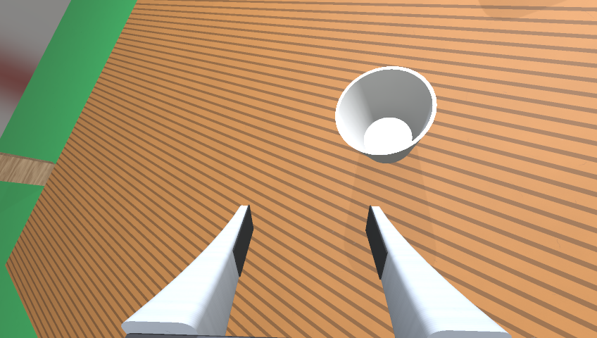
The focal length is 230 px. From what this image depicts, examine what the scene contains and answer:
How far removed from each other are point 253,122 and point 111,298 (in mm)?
421

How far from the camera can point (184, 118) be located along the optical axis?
0.461m

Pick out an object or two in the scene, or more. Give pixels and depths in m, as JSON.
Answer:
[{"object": "cup", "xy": [386, 113], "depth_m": 0.287}]

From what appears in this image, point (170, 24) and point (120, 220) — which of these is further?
point (170, 24)

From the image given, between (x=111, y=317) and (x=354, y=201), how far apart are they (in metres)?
0.485

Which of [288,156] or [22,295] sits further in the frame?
[22,295]

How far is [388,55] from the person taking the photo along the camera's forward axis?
1.040 feet

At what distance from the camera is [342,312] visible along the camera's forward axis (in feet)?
0.883

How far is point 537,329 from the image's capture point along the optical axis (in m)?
0.204

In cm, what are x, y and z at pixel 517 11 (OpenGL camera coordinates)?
(25.2, 18.1, -26.6)

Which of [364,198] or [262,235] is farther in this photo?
[262,235]

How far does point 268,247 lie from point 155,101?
42.5 centimetres

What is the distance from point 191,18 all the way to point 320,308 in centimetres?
63.3

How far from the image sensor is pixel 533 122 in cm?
23.7

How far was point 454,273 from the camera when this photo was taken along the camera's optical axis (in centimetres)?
23.6

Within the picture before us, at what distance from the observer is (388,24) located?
12.90 inches

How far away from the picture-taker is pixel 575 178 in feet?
0.707

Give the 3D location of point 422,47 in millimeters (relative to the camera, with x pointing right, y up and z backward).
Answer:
(161, 158, -301)
